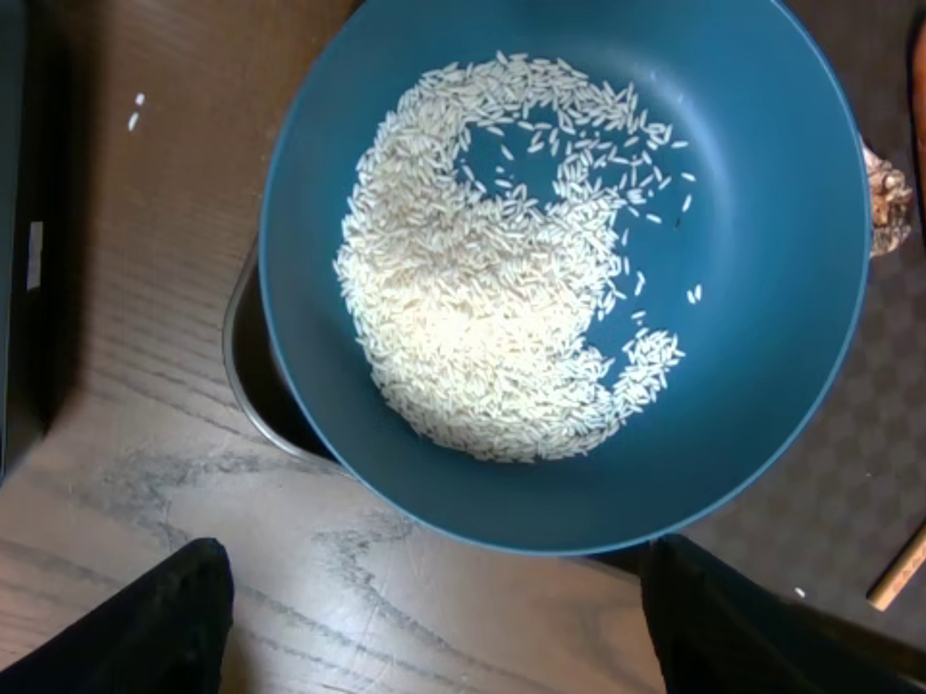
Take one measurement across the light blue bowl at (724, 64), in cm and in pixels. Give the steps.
Actual size ≈ 19.8 cm
Edge pixels: (261, 276), (865, 276)
Apparent size = 865 - 261 = 604 px
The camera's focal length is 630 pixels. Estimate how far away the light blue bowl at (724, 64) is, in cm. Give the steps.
Depth = focal length · actual size / apparent size = 630 · 19.8 / 604 = 20.7 cm
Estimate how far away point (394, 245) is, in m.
0.229
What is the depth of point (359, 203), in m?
0.224
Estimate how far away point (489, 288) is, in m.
0.237
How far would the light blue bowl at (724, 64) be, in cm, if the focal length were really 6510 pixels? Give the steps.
Depth = focal length · actual size / apparent size = 6510 · 19.8 / 604 = 213.4 cm
